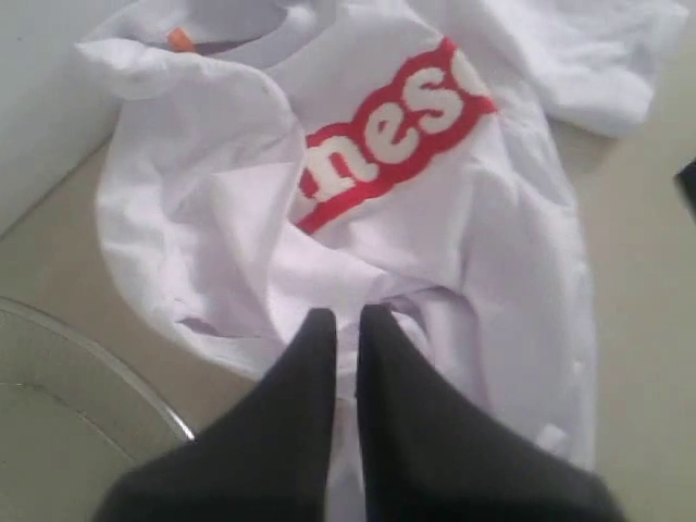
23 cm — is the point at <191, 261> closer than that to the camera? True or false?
False.

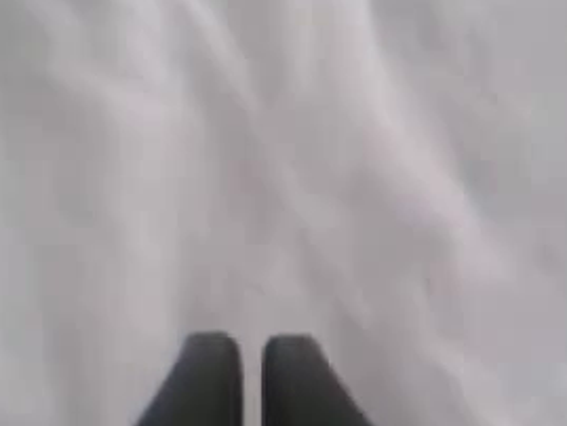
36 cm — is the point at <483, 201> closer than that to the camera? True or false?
True.

